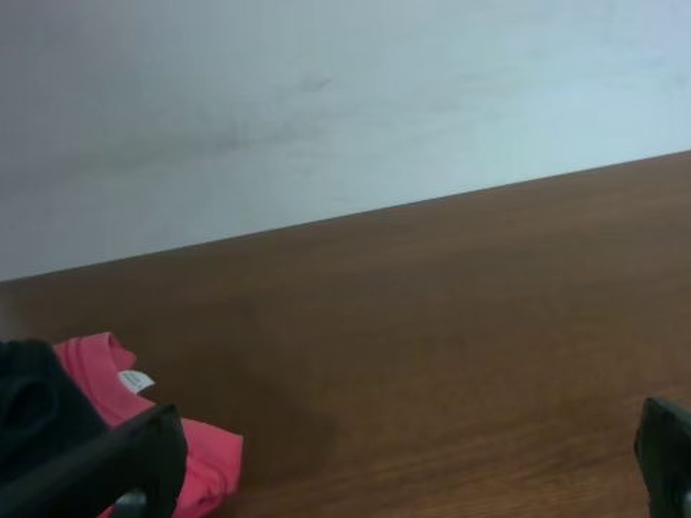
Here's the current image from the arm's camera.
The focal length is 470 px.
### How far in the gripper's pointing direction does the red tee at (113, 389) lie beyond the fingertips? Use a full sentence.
In the pointing direction, the distance still to close between the jaws and the red tee at (113, 389) is 139 millimetres.

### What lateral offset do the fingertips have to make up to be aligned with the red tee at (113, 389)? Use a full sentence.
To line the gripper up with the red tee at (113, 389), it needs to move 176 millimetres to the left.

